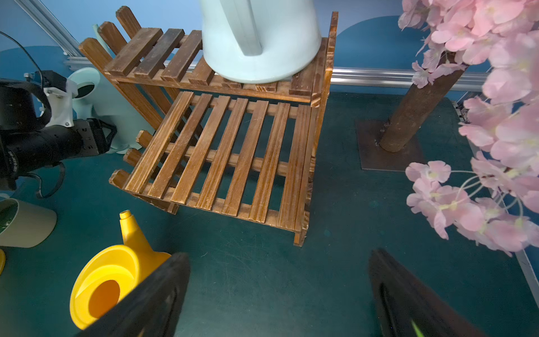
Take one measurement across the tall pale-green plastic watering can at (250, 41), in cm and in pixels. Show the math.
Real size ≈ 12.9 cm
Edges: (202, 41), (320, 41)
Apparent size = 320 - 202 = 118 px
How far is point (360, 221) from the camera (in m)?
0.39
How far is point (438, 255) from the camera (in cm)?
35.2
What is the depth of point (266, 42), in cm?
17.8
